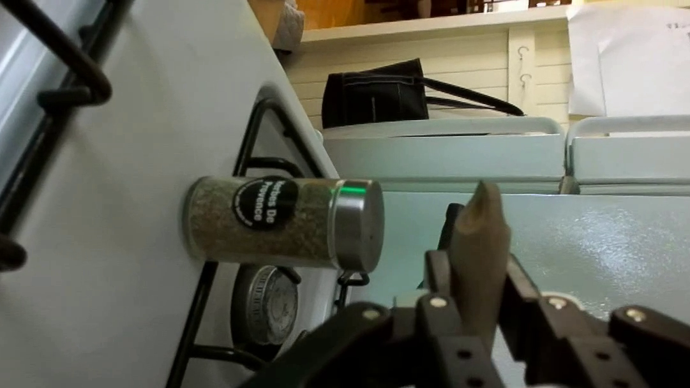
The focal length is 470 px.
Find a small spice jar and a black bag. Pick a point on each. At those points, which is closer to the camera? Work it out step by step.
Small spice jar: pixel (268, 221), depth ≈ 20.9 cm
Black bag: pixel (379, 94), depth ≈ 150.9 cm
Depths: 20.9 < 150.9
Answer: small spice jar
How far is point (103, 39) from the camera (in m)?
0.178
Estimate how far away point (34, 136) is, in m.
0.155
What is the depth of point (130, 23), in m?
0.188
